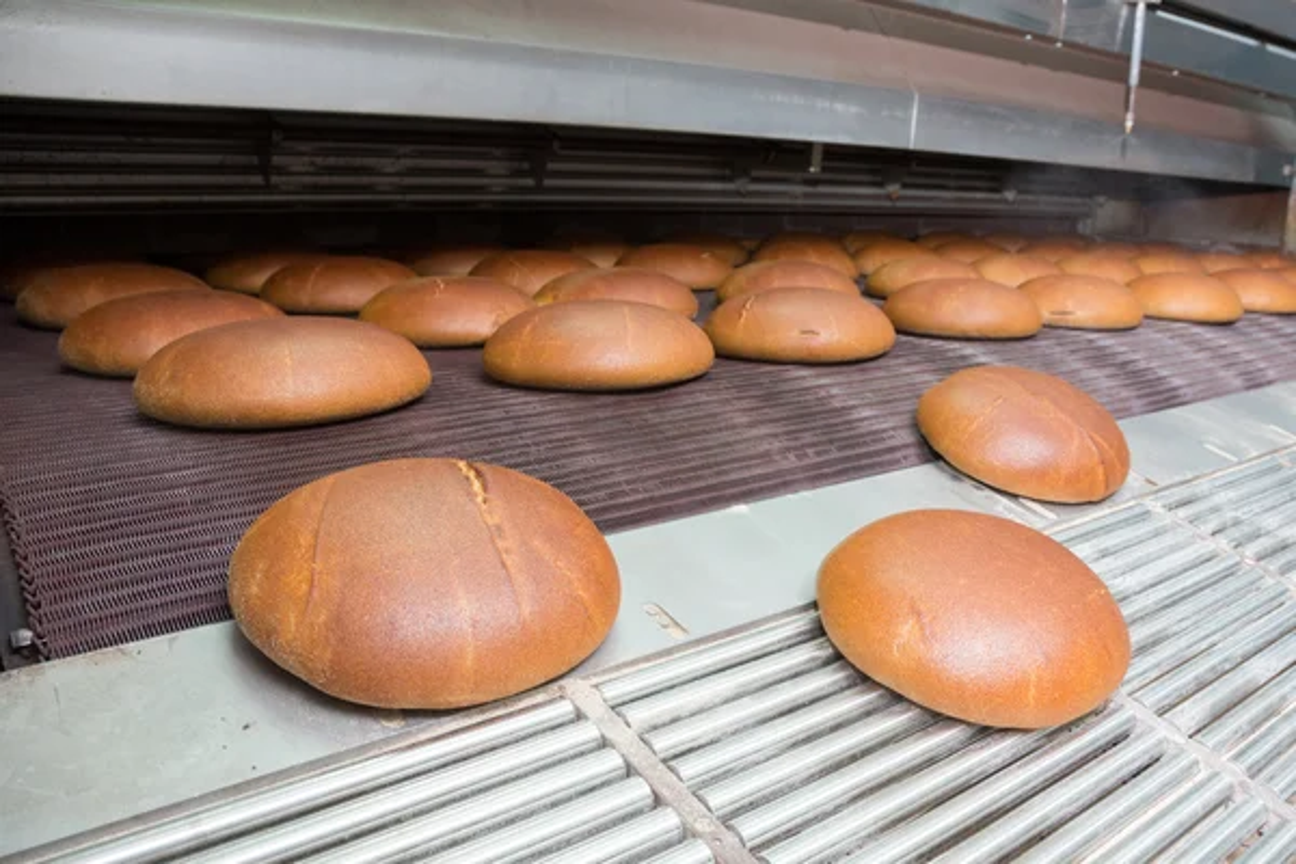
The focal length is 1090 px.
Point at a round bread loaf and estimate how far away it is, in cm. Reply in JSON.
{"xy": [424, 584], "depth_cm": 59.1}
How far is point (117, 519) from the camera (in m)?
0.70
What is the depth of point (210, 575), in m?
0.67
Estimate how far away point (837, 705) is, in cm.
62.6
